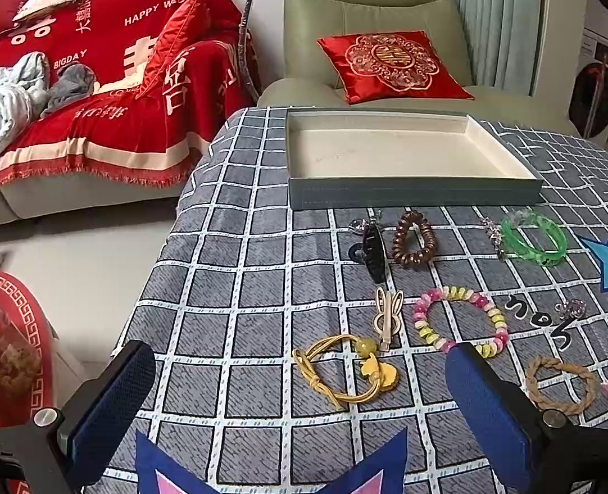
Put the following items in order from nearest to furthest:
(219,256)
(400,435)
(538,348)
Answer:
(400,435) < (538,348) < (219,256)

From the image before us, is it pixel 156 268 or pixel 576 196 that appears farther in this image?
pixel 576 196

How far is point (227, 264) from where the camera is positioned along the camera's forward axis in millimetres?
281

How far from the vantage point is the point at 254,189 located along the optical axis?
37.2 cm

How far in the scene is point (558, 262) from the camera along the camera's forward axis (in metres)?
0.270

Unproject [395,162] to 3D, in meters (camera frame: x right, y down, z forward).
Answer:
(0.112, -0.102, 0.403)

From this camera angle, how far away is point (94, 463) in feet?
0.199

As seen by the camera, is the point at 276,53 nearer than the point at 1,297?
No

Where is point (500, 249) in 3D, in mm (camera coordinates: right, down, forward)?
(181, 3, 282)

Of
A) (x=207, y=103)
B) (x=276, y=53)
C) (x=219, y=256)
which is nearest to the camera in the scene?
(x=219, y=256)

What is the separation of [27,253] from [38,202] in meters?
0.269

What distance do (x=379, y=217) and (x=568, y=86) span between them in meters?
1.492

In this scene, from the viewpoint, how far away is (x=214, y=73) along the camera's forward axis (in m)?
0.850

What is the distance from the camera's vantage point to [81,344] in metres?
0.852

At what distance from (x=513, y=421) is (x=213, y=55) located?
1001 mm

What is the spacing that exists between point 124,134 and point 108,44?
28.55 inches

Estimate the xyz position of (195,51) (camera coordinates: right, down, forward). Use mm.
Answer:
(-299, -541, 820)

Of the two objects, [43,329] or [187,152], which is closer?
[43,329]

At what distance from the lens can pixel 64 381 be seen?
0.421 meters

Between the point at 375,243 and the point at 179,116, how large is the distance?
2.669 feet

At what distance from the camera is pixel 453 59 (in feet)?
3.890

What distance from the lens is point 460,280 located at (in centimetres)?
26.0

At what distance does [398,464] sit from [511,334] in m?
0.129
